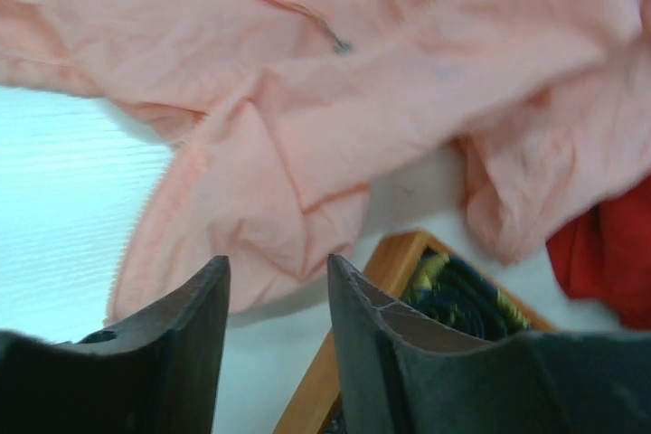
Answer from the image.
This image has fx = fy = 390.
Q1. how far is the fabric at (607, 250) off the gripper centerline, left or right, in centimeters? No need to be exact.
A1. 21 to the right

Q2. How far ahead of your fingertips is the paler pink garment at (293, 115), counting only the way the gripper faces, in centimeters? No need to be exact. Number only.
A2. 9

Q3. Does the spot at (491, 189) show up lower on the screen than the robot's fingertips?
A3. no

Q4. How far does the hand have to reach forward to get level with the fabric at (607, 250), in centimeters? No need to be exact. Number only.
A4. 6

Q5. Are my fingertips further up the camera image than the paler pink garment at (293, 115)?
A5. no

